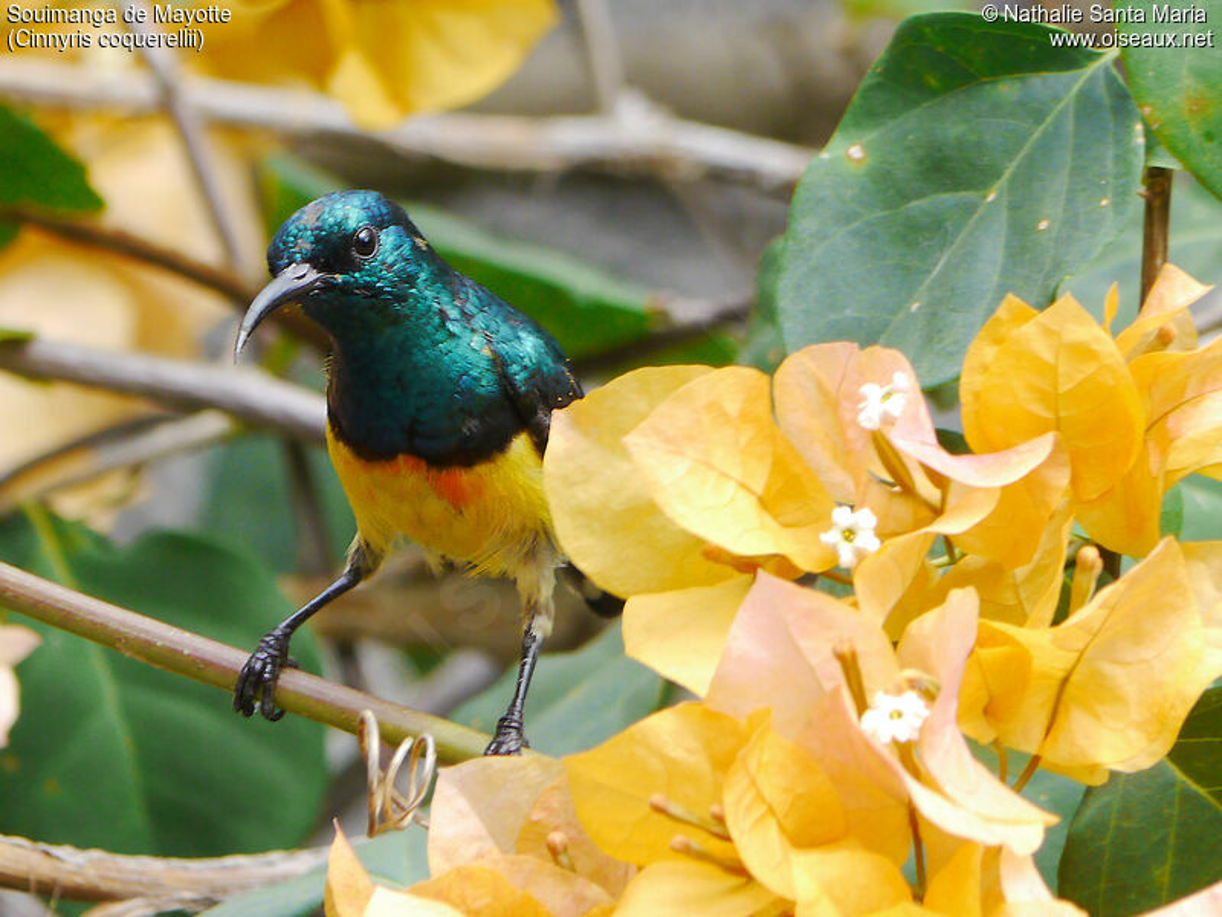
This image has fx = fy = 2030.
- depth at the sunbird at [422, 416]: 24.0 cm
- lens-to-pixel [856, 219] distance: 18.5 cm
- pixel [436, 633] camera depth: 35.4 cm
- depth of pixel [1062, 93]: 18.6 cm
